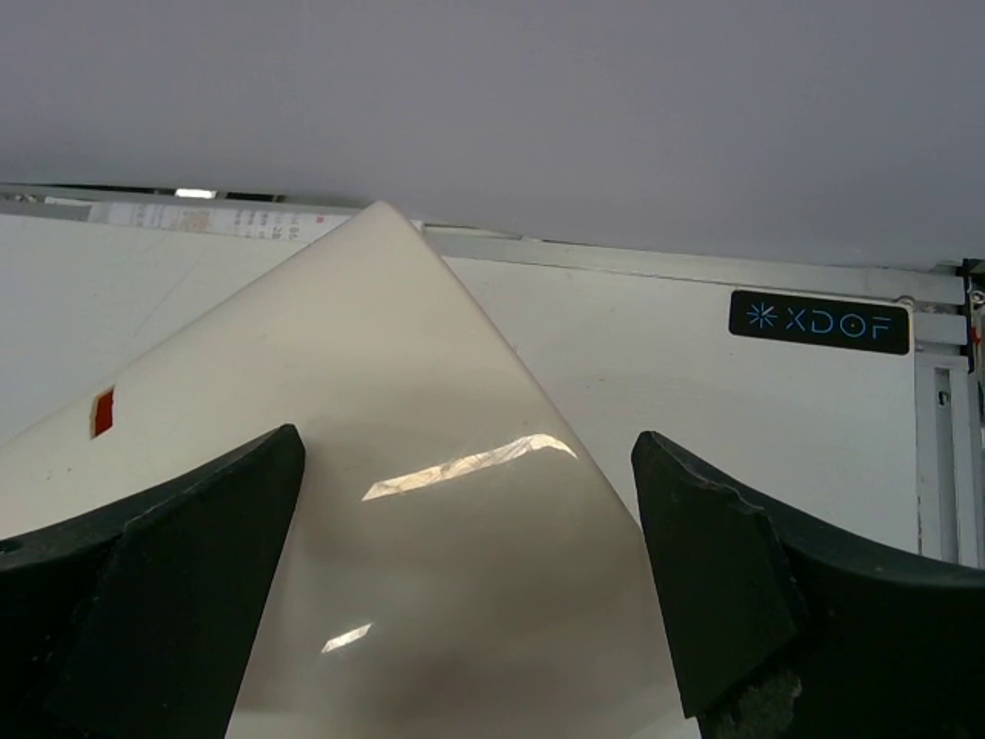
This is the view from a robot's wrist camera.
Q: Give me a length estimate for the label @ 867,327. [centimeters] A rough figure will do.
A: 11
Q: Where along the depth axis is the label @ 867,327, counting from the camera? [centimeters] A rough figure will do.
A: 39
